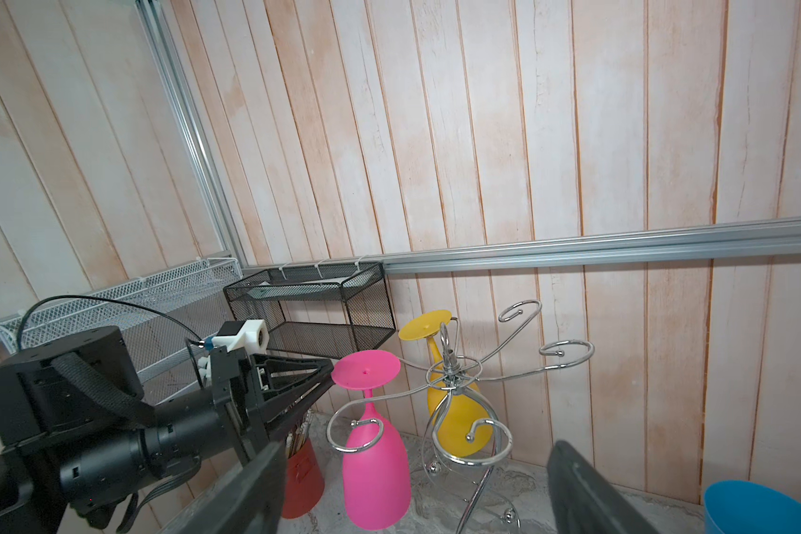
How much do the fingers need to go left or right to get in line with the bowl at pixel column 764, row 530?
Right: 0.342 metres.
need the TCP aimed at the bowl, camera frame up or down?
Down.
How far ahead along the tool axis is the bowl from the TCP?
0.108 metres.
